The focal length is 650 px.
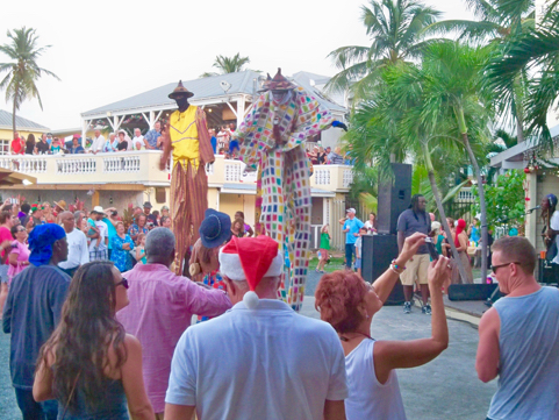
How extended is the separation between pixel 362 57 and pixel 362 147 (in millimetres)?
18289

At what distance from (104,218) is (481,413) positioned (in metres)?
7.67

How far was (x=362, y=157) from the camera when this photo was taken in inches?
542

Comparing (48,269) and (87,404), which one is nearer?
(87,404)

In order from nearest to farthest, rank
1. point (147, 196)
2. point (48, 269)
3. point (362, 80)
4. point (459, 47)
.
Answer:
point (48, 269) < point (459, 47) < point (147, 196) < point (362, 80)

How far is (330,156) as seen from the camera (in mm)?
27203

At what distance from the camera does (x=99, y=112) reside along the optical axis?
31755mm

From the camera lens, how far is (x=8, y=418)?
541 cm

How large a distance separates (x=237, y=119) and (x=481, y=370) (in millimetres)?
24322

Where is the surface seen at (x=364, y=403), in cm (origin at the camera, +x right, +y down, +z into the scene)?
(35, 79, 264)

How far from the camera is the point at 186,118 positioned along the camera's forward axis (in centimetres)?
688

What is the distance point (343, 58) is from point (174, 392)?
29777mm

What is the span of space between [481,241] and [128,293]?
8.90 m

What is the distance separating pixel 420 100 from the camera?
37.2 ft

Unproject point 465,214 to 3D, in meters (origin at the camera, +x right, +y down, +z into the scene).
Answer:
(6.31, 0.16, 21.79)

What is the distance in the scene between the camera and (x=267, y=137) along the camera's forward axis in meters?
5.46

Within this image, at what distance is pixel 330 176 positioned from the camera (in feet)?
86.2

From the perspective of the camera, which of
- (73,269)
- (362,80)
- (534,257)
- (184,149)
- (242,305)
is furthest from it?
(362,80)

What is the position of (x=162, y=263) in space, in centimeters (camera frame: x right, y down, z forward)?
(-67, 31, 377)

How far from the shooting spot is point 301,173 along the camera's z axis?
5.61 metres

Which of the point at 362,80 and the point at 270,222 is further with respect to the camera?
the point at 362,80

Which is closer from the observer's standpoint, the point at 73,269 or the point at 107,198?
the point at 73,269

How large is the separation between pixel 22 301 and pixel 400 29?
27.5m
